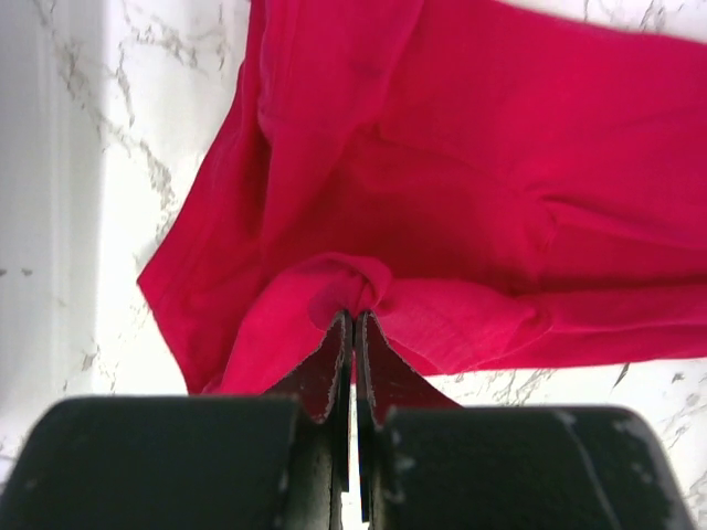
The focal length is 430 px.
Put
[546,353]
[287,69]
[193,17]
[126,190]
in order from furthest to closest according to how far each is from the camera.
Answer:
[546,353] > [126,190] > [193,17] > [287,69]

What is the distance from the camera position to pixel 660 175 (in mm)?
271

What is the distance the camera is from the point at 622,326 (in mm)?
291

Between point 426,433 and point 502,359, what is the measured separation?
280 mm

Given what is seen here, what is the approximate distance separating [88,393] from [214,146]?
0.561 feet

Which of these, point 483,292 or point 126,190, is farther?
point 483,292

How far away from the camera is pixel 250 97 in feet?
0.654

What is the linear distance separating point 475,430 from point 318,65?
172mm

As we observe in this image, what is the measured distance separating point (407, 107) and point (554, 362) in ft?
0.662

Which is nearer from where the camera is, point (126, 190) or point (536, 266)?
point (126, 190)

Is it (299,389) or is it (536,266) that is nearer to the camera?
(299,389)

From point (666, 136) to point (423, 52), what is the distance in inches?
6.40

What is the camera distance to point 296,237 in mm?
236

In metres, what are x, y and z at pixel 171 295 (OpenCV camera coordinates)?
(-0.105, 0.016, 0.241)

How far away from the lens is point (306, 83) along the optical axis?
0.174 meters

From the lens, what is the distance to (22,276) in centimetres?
23.3

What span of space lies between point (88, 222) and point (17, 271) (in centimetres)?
4.8

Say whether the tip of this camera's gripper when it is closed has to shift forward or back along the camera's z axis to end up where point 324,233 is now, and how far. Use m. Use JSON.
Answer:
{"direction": "forward", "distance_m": 0.093}

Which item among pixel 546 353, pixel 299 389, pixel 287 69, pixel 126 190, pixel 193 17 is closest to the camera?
pixel 299 389

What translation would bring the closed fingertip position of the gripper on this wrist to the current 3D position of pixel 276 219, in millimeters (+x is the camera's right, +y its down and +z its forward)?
(-39, -42, 65)

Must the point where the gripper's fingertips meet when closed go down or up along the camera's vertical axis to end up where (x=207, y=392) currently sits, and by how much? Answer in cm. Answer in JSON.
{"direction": "down", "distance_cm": 5.8}

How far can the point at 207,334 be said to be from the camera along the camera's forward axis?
0.252m

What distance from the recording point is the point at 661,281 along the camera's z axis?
0.302m

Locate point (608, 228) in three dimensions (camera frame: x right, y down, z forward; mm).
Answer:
(157, -25, 272)

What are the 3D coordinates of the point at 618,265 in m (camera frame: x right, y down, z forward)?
(0.175, -0.001, 0.291)

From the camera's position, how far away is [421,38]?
0.722 feet

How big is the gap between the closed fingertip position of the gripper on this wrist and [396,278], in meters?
0.113
